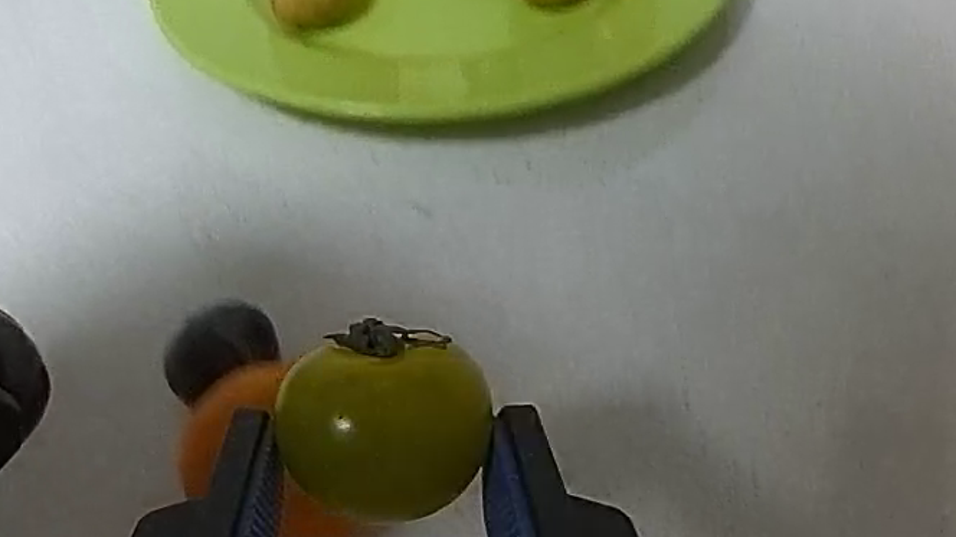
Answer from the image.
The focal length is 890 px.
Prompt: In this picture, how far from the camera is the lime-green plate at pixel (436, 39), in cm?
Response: The lime-green plate at pixel (436, 39) sits about 29.1 centimetres away.

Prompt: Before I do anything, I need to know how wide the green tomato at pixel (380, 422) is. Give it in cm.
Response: It's about 2.8 centimetres across.

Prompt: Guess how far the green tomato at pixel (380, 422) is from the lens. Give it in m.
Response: Its depth is about 0.107 metres.

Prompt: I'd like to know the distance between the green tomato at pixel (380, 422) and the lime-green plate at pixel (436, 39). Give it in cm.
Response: Looks like 20.1 centimetres.

